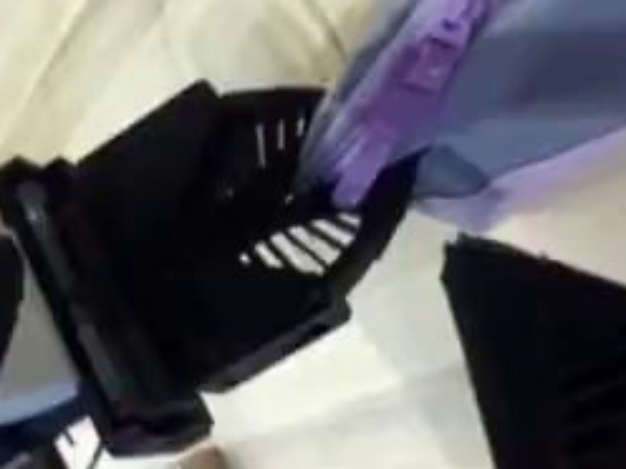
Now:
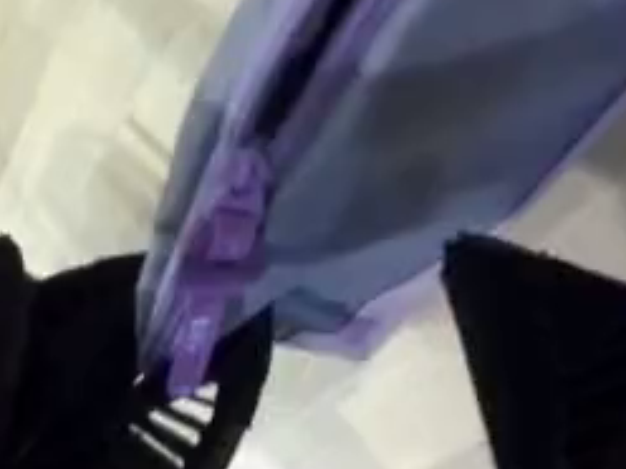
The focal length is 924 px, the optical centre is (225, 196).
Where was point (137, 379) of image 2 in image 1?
[288, 199]
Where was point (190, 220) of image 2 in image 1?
[393, 46]
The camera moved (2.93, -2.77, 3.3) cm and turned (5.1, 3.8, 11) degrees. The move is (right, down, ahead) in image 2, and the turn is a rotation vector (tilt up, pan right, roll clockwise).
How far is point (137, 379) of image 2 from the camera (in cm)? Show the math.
In image 1: (288, 199)
Lens distortion: small
With the camera's turn undone = (288, 199) rotated by (-5.1, -3.8, -11) degrees = (234, 275)
Parallax in y = 275 − 379 = -104 px
Pixels from centre = 275 − 196 = 79 px
Depth = (focal length × move down − pixels from centre × move ahead) / parallax = (924 × (-2.77) − 79 × 3.3) / (-104) = (-2559.48 − 260.7) / (-104) = -2820.18 / (-104) = 27.1 cm
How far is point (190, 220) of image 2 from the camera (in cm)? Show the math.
In image 1: (393, 46)
Lens distortion: small
With the camera's turn undone = (393, 46) rotated by (-5.1, -3.8, -11) degrees = (306, 107)
Parallax in x = 306 − 190 = 116 px
Pixels from centre = 306 − 225 = 81 px
Depth = (focal length × move right − pixels from centre × move ahead) / parallax = (924 × 2.93 − 81 × 3.3) / 116 = (2707.32 − 267.3) / 116 = 2440.02 / 116 = 21.0 cm
